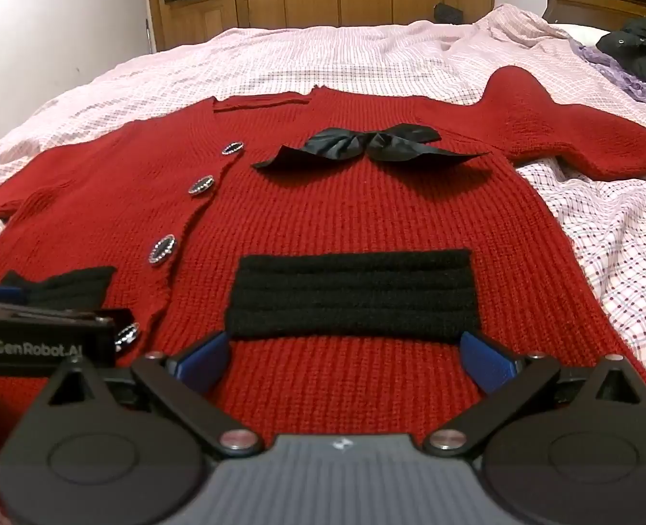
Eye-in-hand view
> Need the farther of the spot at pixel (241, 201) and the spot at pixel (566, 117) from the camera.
the spot at pixel (566, 117)
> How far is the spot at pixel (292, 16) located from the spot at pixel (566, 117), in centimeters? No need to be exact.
roughly 259 cm
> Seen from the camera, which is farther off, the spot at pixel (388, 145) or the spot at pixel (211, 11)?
the spot at pixel (211, 11)
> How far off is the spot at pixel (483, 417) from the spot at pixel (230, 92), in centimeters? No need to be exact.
roughly 49 cm
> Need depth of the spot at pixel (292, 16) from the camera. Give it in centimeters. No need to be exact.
roughly 219 cm
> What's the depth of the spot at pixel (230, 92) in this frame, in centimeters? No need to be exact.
roughly 44 cm
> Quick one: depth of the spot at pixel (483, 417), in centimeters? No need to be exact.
roughly 6 cm
